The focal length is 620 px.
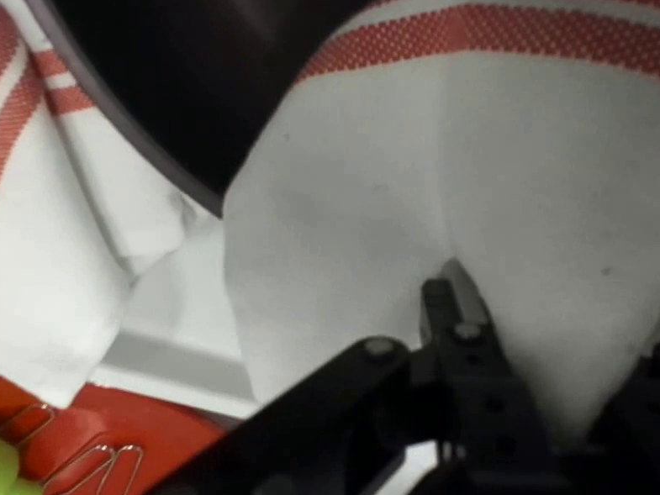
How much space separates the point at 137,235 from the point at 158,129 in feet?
0.402

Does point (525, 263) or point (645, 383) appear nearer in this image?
point (645, 383)

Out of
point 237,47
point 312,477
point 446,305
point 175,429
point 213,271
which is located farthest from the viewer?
point 175,429

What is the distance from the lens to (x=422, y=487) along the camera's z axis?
0.299 feet

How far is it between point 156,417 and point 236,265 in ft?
0.734

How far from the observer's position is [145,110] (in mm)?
163

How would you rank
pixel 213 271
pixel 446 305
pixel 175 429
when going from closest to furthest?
1. pixel 446 305
2. pixel 213 271
3. pixel 175 429

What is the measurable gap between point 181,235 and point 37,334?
0.077 metres

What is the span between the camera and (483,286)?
0.136 m

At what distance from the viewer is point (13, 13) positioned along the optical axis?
218 millimetres

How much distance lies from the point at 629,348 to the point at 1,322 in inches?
10.27

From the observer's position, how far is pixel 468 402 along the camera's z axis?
98 mm

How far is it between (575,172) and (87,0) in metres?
0.121

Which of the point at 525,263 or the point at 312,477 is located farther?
the point at 525,263

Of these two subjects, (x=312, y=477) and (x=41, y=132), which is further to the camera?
(x=41, y=132)

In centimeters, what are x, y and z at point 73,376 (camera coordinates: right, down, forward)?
(-11.6, 5.9, 29.1)

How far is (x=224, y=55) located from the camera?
0.676 ft

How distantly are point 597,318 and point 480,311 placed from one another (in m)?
0.030

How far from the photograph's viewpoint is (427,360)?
0.414ft

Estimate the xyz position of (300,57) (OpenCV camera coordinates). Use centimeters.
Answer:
(-1.0, -6.8, 22.1)

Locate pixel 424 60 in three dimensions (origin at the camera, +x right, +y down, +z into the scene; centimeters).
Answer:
(2.4, -4.7, 15.2)

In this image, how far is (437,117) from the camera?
151 millimetres

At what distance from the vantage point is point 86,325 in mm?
284
